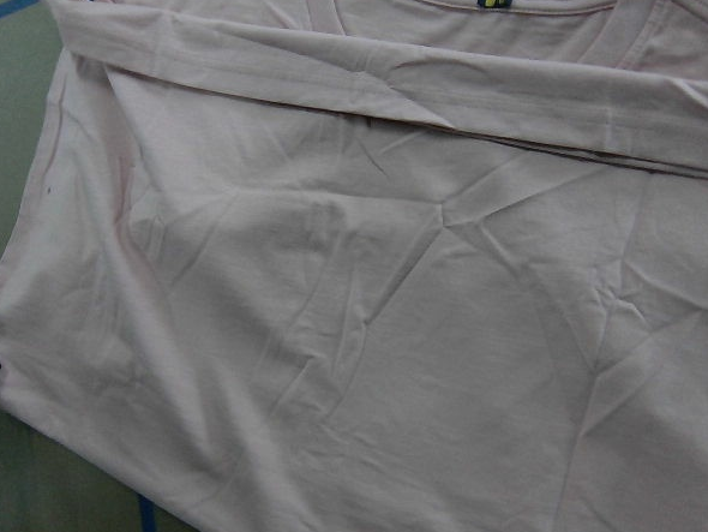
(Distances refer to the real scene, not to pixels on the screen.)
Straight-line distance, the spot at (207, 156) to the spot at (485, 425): 0.218 metres.
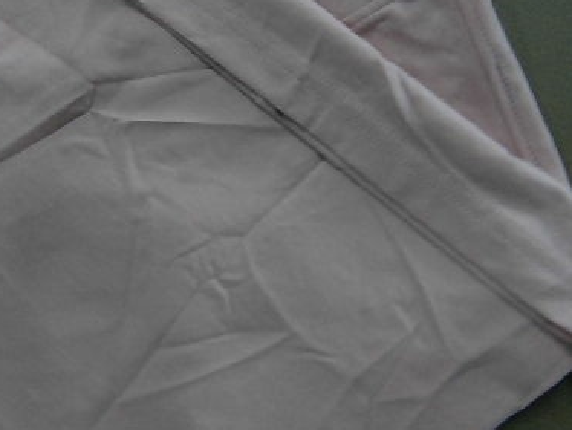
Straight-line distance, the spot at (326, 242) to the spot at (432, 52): 0.080 metres.
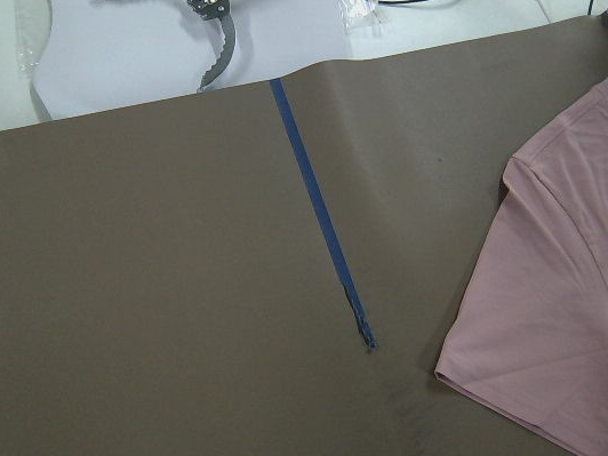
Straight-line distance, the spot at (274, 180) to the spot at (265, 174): 0.009 metres.
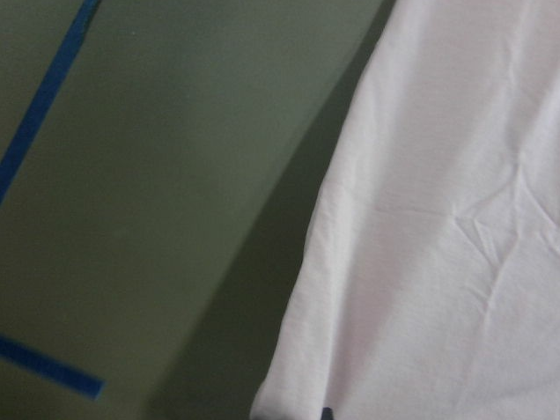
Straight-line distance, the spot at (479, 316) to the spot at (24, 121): 0.263 metres.
